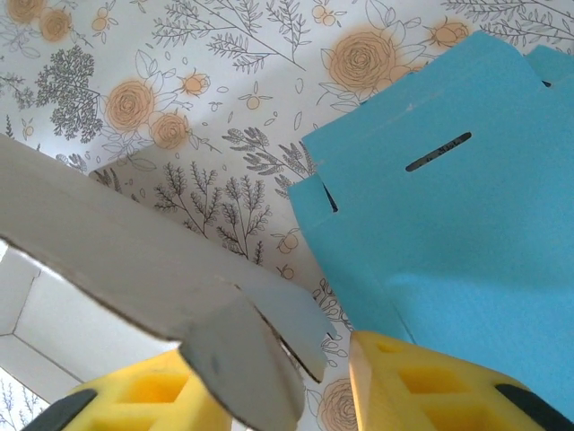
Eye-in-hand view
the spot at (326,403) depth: 0.21 m
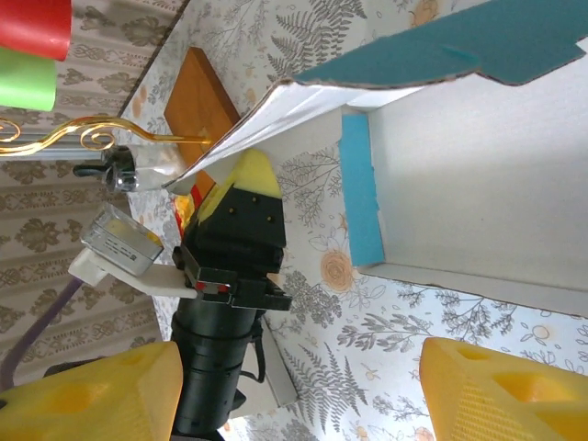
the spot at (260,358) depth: 0.36 m
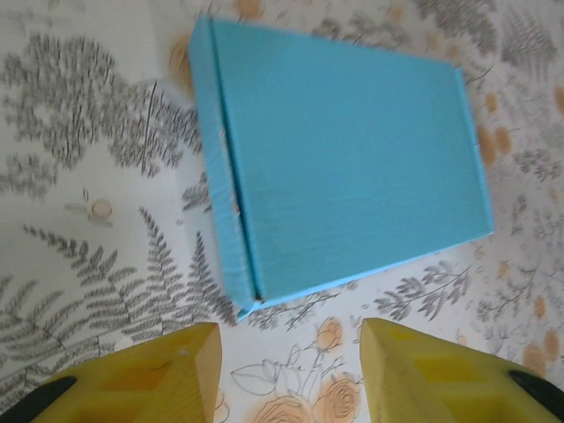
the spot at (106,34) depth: 0.16 m
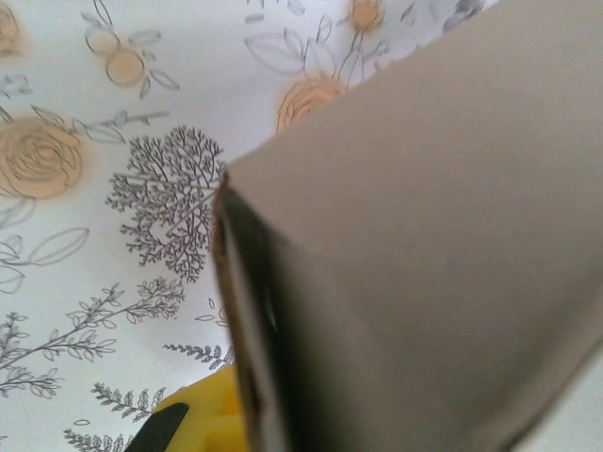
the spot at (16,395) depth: 0.13 m
